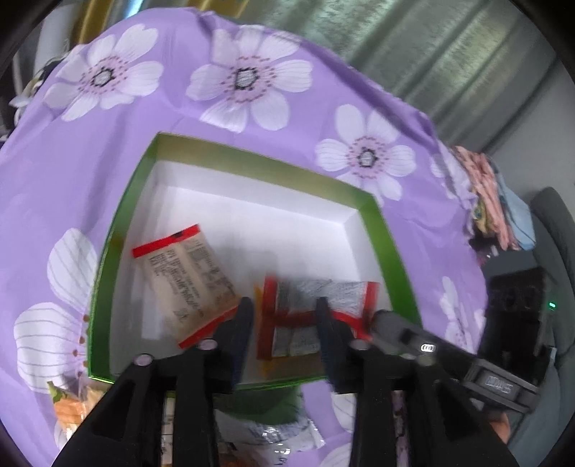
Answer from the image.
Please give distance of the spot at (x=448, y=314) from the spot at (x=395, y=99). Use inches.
I get 18.1 inches.
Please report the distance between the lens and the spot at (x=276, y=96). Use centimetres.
I'd say 34.8 centimetres.
